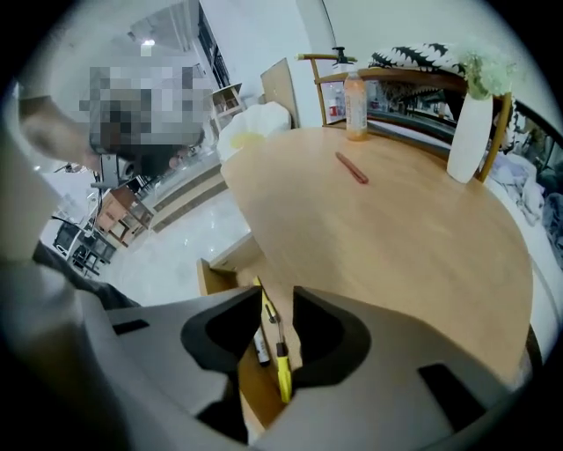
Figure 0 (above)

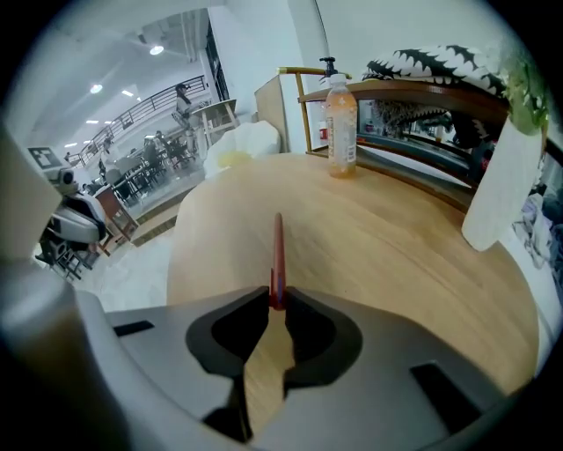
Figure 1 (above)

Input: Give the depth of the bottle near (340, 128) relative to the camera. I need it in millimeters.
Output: about 215 mm
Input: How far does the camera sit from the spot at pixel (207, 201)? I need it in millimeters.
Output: about 352 mm
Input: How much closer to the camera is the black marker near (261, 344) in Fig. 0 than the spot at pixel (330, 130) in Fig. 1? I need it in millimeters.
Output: 52 mm
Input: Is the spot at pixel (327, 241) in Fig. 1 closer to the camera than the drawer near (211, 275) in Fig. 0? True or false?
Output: true
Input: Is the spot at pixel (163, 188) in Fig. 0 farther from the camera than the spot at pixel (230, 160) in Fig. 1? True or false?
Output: true
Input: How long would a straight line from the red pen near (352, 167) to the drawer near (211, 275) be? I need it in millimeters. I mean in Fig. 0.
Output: about 367 mm
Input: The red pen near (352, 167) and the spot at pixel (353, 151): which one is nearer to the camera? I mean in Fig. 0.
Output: the red pen near (352, 167)
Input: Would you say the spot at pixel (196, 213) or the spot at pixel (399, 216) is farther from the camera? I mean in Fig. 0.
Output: the spot at pixel (196, 213)
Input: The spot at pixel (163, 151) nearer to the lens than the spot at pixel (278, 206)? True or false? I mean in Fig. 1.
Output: false
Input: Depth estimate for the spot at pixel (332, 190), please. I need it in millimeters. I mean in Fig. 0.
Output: about 227 mm
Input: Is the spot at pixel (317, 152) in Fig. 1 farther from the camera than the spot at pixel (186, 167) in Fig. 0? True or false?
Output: false
